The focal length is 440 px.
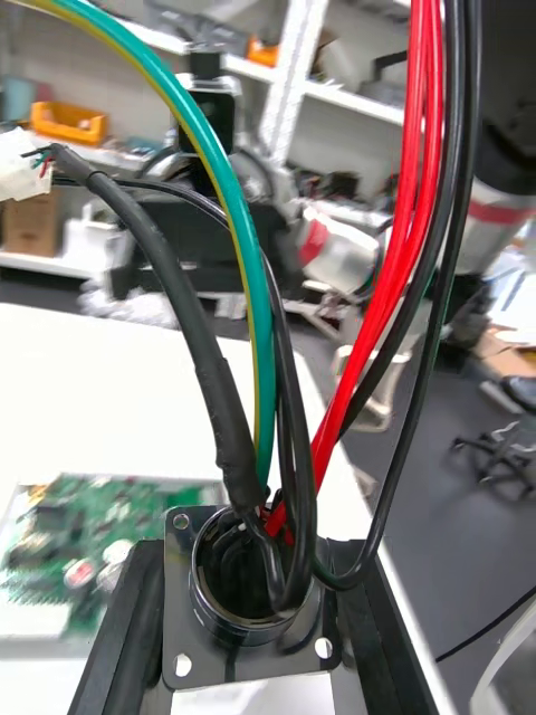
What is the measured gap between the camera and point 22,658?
27.5cm

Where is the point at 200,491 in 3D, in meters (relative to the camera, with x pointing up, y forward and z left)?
(-0.136, 0.440, 0.064)

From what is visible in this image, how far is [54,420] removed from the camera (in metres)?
0.667

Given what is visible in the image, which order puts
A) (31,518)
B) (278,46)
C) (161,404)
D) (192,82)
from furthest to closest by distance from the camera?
1. (278,46)
2. (161,404)
3. (31,518)
4. (192,82)

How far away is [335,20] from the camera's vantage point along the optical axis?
2.275 meters

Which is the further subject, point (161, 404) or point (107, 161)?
point (107, 161)

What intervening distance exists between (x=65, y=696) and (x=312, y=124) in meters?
2.760

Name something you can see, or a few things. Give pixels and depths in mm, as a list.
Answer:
- board (91, 547): 356 mm
- flanged socket (239, 587): 91 mm

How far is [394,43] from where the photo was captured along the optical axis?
2.373 meters

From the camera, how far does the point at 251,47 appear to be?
2.057 m

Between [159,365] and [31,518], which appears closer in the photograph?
[31,518]

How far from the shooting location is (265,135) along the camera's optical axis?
219.1cm

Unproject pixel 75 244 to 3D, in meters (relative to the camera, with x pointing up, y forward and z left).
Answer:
(0.592, 2.306, 0.999)

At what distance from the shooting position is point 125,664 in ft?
0.236

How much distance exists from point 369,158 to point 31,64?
189.0cm

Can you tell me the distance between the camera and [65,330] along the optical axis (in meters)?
0.901

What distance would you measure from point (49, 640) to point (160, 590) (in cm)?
27.5

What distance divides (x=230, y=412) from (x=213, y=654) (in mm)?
49
